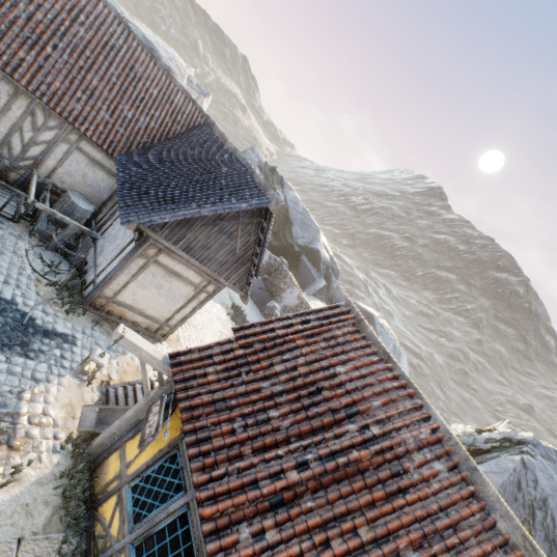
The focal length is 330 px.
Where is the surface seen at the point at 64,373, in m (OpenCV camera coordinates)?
(-4.89, 2.18, 7.23)

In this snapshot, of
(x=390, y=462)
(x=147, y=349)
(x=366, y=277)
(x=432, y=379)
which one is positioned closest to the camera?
(x=390, y=462)

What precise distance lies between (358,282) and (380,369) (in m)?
47.4

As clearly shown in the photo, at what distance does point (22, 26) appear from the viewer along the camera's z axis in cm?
866

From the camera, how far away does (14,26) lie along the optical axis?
8466 mm

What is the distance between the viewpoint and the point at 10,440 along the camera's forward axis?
5492mm

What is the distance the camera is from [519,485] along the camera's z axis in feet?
31.3

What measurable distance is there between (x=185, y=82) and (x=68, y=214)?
22676 millimetres

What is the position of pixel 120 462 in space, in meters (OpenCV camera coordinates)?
(-2.89, 3.35, 5.83)

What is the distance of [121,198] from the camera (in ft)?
28.0

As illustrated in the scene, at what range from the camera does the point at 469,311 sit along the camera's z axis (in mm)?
82715

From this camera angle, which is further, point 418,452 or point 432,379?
point 432,379

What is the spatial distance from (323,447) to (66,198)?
10403mm

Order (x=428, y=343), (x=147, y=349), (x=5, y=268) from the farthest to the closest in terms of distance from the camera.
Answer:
(x=428, y=343), (x=5, y=268), (x=147, y=349)

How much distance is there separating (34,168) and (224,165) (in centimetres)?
596

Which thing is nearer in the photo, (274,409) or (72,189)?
(274,409)

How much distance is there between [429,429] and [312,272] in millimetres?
21042

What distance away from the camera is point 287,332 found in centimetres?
636

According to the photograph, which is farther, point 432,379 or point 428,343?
point 428,343

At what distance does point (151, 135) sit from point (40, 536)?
37.6 feet

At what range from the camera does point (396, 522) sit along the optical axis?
4.34 meters

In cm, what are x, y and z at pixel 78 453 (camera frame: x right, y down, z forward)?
(-393, 343, 620)

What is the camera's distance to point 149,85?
462 inches
